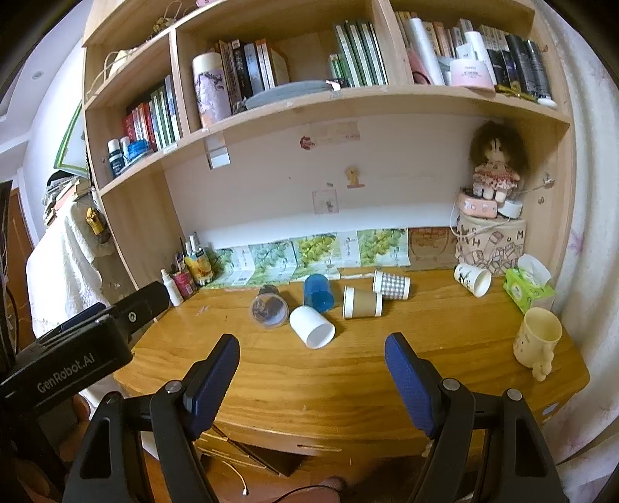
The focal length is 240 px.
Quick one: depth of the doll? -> 43.2 centimetres from the camera.
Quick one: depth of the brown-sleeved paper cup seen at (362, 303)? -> 49.1 centimetres from the camera.
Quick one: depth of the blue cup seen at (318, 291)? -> 54.6 centimetres from the camera.
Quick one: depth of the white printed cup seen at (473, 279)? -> 47.0 centimetres from the camera.
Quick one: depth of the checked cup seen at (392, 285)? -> 52.1 centimetres from the camera.
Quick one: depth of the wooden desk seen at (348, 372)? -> 40.3 centimetres from the camera.
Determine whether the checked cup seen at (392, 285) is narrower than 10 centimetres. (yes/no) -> yes
